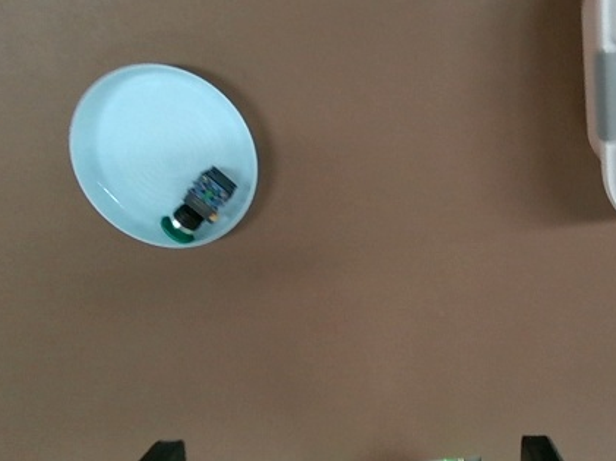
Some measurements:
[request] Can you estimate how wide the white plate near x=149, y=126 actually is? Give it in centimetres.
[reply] Roughly 18.5 cm
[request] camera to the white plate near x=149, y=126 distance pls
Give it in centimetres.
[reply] Roughly 56.1 cm
